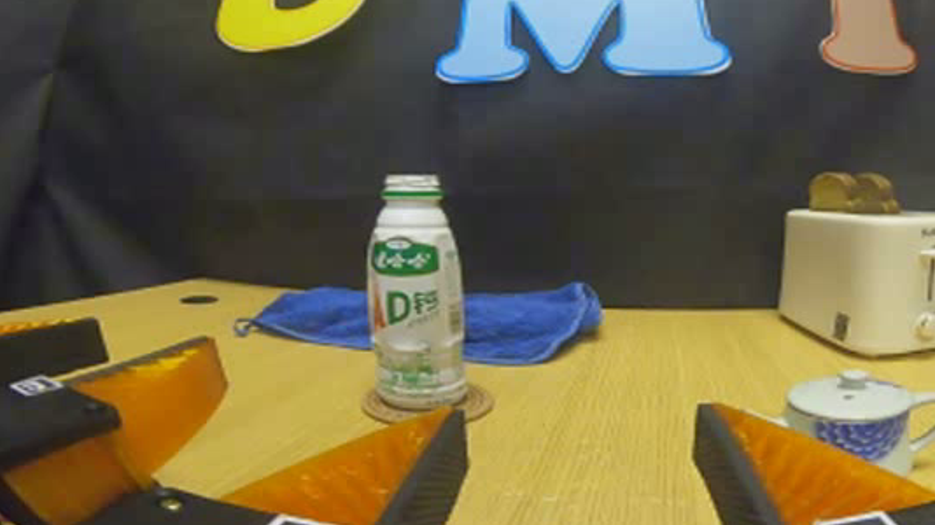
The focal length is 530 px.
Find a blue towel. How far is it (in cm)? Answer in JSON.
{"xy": [522, 324], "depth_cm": 55.5}
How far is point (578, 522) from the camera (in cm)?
23.7
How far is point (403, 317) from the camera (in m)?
0.337
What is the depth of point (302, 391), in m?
0.401
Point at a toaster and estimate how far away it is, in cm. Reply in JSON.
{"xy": [872, 289], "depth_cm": 43.8}
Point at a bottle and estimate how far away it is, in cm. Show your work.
Position in the image: (414, 280)
Opposite edges: (366, 294), (461, 287)
Size in pixels = √((461 - 366)² + (294 - 287)²) = 95 px
True size ≈ 6.3 cm
Depth = focal length · true size / size in pixels = 530 · 6.3 / 95 = 35.1 cm
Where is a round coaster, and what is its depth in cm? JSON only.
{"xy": [477, 398], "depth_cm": 39.9}
